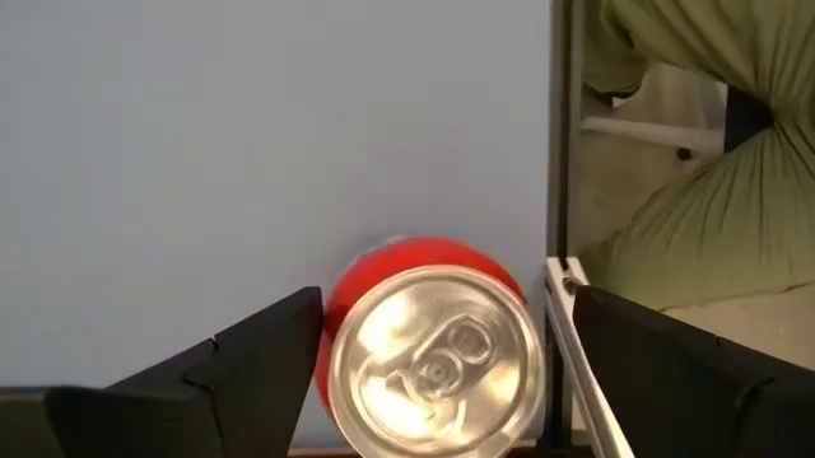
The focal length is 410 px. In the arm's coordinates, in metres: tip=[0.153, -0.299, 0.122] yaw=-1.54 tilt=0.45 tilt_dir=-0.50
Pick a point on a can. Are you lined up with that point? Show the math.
Can: pixel (431, 356)
Spot straight below the gripper: (449, 305)
Gap right in the picture ≈ -0.006 m
Gap up in the picture ≈ -0.012 m
Picture right, in the arm's axes = (cos(yaw), sin(yaw)) = (cos(-1.54), sin(-1.54)) = (0.031, -1.000)
Picture up, in the arm's axes = (-sin(yaw), cos(yaw)) = (1.000, 0.031)
Move = gap right × picture right + gap up × picture up = -0.006 × (0.031, -1.000) + (-0.012) × (1.000, 0.031) = (-0.012, 0.006) m
Goal = tip + move = (0.153, -0.299) + (-0.012, 0.006) = (0.141, -0.293) m
Length of the move = √((-0.012)² + 0.006²) = 0.013 m
Lined up (within 0.02 m)? 0.013 < 0.02, so yes
